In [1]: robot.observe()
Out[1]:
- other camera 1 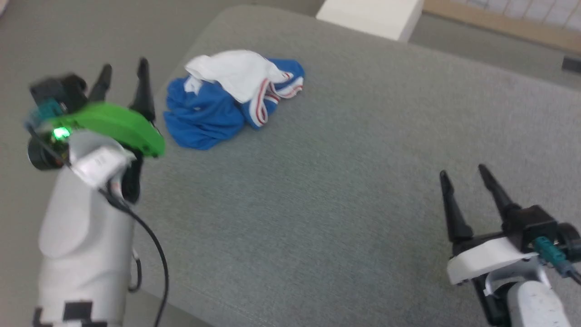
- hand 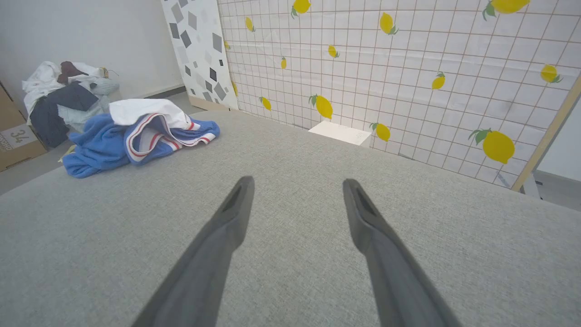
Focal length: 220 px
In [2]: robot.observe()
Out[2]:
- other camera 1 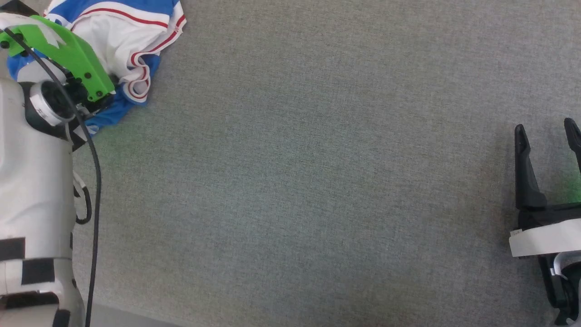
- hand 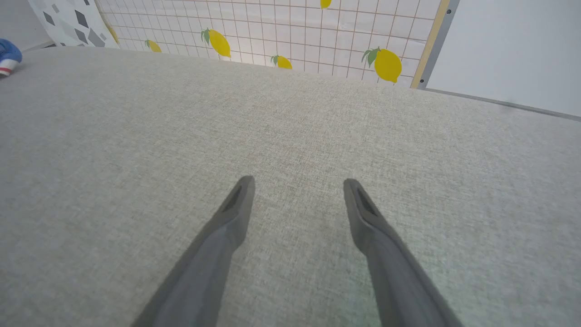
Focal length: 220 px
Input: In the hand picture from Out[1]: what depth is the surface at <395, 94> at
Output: It's roughly 73.0 cm from the lens.
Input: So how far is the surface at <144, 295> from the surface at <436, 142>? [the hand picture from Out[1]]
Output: Roughly 82.1 cm in a straight line.
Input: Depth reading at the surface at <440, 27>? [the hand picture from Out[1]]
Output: About 57.9 cm from the camera.
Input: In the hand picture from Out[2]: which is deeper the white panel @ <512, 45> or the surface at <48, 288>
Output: Farther: the white panel @ <512, 45>
